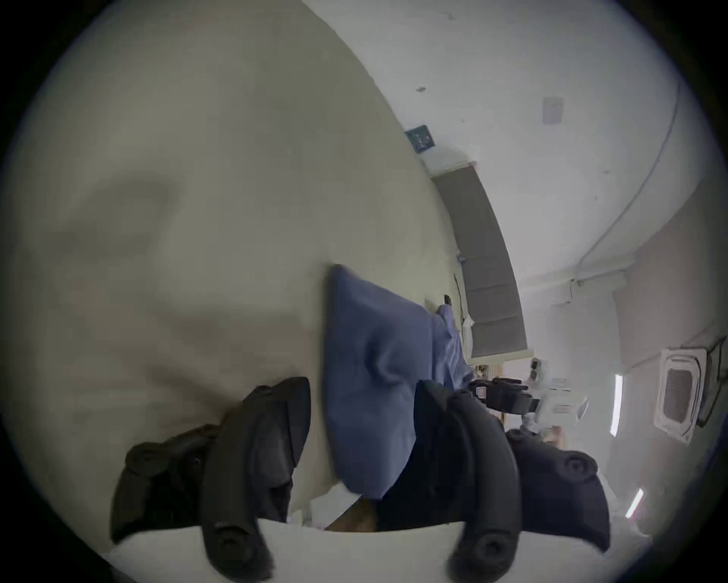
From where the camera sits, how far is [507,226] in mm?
1894

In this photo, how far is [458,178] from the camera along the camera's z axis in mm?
1132

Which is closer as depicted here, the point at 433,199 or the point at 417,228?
the point at 417,228

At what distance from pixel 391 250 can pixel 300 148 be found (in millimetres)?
153

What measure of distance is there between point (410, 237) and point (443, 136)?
1127 millimetres

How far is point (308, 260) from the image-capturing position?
0.122 metres

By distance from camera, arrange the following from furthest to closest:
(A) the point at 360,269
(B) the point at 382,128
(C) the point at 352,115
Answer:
1. (B) the point at 382,128
2. (C) the point at 352,115
3. (A) the point at 360,269

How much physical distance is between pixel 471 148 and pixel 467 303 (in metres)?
0.992

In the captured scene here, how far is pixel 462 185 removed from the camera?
111.1cm

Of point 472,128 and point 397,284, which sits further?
point 472,128

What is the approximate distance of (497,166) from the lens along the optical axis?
116.9 cm

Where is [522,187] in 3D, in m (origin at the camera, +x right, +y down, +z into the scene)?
(1.309, -0.874, 1.331)

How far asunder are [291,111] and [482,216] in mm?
1170

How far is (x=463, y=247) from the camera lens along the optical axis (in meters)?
1.041

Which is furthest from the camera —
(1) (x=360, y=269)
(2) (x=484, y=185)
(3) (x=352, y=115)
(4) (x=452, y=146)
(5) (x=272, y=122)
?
(2) (x=484, y=185)

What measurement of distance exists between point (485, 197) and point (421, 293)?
1062 mm

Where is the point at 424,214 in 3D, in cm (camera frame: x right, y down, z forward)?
(15.2, -19.7, 50.9)

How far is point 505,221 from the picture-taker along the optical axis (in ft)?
5.929

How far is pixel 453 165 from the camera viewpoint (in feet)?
3.856

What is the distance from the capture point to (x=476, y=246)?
1008mm

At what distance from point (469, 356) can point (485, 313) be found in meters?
0.223

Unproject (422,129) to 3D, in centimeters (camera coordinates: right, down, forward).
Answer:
(32.9, -91.9, 95.6)

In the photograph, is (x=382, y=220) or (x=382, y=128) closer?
(x=382, y=220)
